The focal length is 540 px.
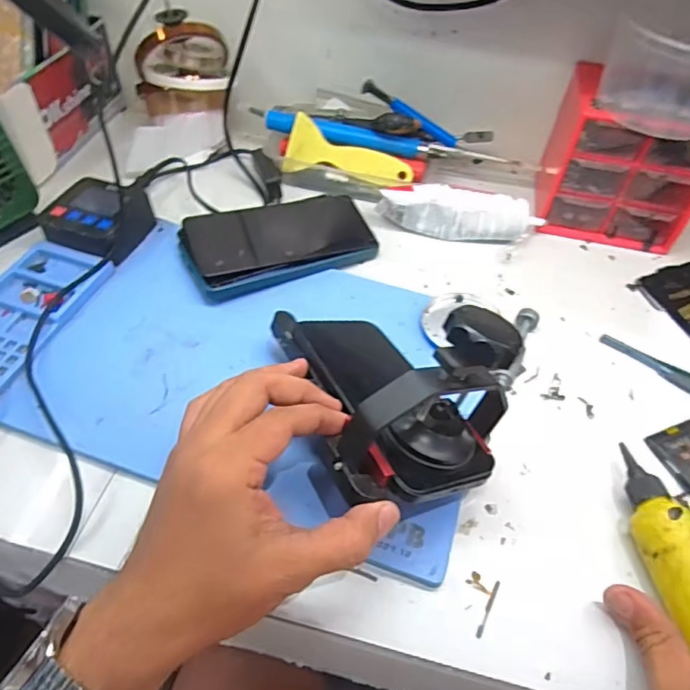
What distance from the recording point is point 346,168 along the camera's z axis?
52.5 cm

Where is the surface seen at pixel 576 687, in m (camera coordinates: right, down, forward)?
(0.119, 0.176, 0.276)

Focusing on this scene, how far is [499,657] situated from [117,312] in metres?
0.344

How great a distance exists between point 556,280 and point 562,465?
180mm

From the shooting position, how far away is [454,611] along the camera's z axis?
0.981ft

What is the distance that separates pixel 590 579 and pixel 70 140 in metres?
0.592

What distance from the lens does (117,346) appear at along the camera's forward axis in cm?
39.2

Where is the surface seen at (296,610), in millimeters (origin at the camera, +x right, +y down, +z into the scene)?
(-27, 148, 299)

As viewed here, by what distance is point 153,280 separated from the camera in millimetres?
437

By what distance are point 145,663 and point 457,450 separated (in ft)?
0.603

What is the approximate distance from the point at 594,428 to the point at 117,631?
0.318 metres

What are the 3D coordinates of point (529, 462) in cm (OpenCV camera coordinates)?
(12.4, 7.9, 36.0)

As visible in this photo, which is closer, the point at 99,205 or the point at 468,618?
the point at 468,618

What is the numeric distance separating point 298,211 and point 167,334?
45.9cm

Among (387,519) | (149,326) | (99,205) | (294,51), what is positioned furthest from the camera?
(294,51)

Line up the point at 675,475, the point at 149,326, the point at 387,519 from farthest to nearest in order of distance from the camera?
the point at 149,326 → the point at 675,475 → the point at 387,519

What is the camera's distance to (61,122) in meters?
0.530

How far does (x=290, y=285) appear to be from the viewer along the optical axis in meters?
0.440

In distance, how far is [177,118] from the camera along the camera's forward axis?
53.3cm

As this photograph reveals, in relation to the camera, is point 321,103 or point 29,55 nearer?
point 29,55

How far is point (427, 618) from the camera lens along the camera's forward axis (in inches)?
11.69

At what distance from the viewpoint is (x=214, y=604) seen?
243mm

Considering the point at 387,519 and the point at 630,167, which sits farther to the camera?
the point at 630,167
